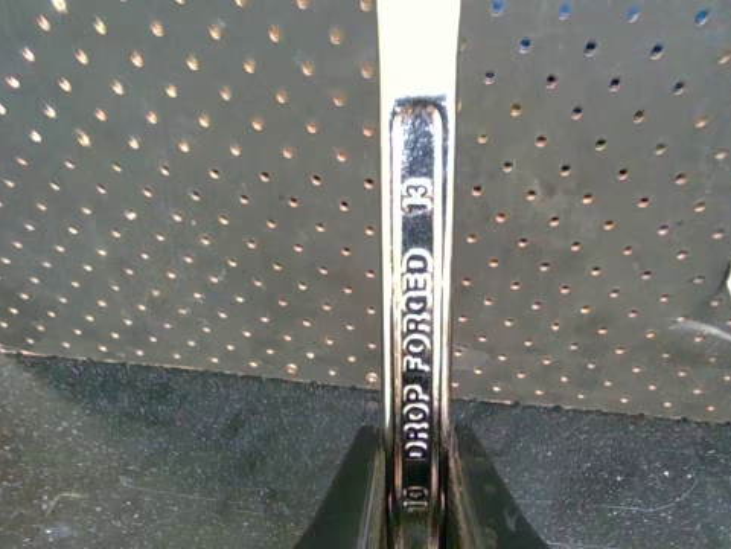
Relative to the camera, the surface at (232, 496) sits at a depth of 0.276 meters.
From the lens, the surface at (110, 173) is about 0.264 meters away.
A string stretched from the surface at (84, 206) to the surface at (308, 517) would measure 0.207 meters.
The surface at (308, 517) sits 0.264 meters from the camera.
The estimated depth of the surface at (162, 84) from the camera is 0.232 meters.
The surface at (162, 84) and the surface at (110, 173) sit about 0.061 meters from each other.
